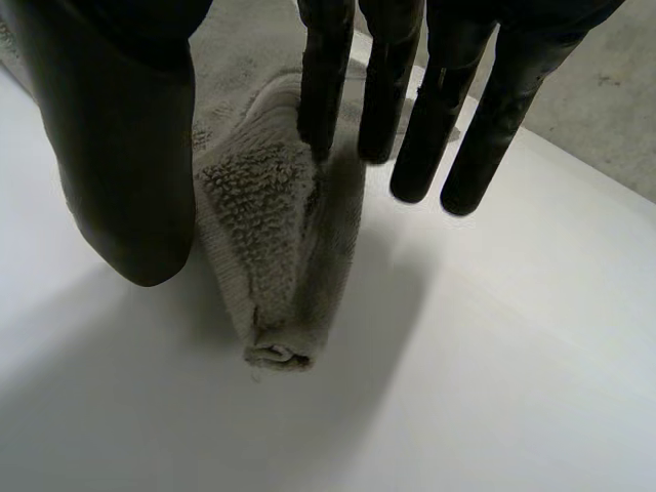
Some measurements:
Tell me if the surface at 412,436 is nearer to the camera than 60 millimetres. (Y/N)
N

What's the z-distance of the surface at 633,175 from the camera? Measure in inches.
23.8 inches

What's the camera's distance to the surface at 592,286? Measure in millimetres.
252 millimetres

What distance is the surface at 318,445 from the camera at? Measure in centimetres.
11.2 centimetres

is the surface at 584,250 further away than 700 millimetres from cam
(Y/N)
N

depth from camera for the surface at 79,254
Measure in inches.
5.0 inches

